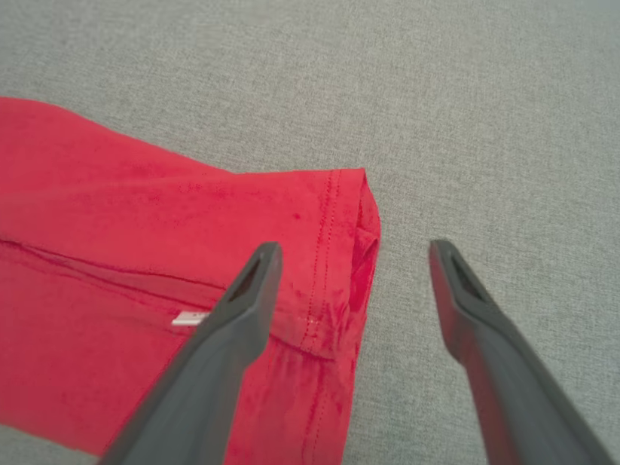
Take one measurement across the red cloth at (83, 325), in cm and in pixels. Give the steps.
Real span ~ 14.6 cm
Endpoints: (56, 441), (128, 137)
Span in pixels = sqrt((128 - 56)**2 + (441 - 137)**2) = 312 px
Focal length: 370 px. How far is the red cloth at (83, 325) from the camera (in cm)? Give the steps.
Depth = focal length * real span / span in pixels = 370 * 14.6 / 312 = 17.3 cm
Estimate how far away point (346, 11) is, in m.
0.277
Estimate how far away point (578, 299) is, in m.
0.210
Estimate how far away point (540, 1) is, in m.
0.335
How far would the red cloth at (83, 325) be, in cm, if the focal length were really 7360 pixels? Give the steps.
Depth = focal length * real span / span in pixels = 7360 * 14.6 / 312 = 344.4 cm
